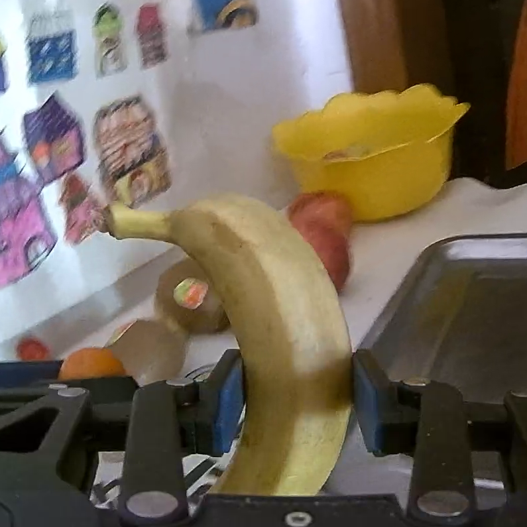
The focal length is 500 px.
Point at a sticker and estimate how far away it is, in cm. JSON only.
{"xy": [7, 235], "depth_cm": 33.3}
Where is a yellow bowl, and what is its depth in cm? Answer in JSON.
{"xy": [390, 160], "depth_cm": 45.6}
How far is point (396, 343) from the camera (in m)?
0.321
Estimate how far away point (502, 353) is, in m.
0.286
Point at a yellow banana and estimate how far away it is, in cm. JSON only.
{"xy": [272, 283], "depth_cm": 12.6}
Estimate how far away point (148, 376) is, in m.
0.289
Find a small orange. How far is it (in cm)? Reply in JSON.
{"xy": [85, 364], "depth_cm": 19.9}
